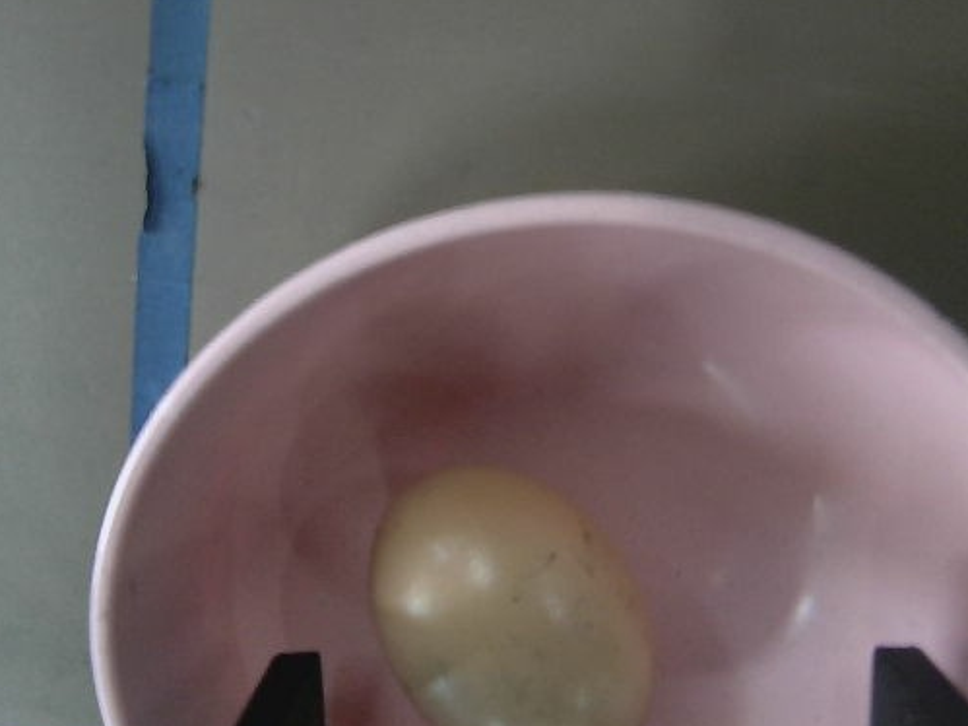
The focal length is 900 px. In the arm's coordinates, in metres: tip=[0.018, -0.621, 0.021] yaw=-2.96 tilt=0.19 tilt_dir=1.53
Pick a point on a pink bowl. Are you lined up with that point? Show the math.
Pink bowl: pixel (819, 482)
Spot straight below the gripper: (590, 670)
Offset right in the image ≈ 0.039 m
Offset up in the image ≈ 0.035 m
Image right, in the arm's axes = (cos(yaw), sin(yaw)) = (cos(-2.96), sin(-2.96)) = (-0.984, -0.181)
Image up, in the arm's axes = (-sin(yaw), cos(yaw)) = (0.181, -0.984)
Move = offset right · image right + offset up · image up = 0.039 · (-0.984, -0.181) + 0.035 · (0.181, -0.984) = (-0.032, -0.041) m
Goal = tip + move = (0.018, -0.621) + (-0.032, -0.041) = (-0.014, -0.662) m
Distance to move = √((-0.032)² + (-0.041)²) = 0.052 m
Lined up (within 0.02 m)? 0.052 ≥ 0.02, so no
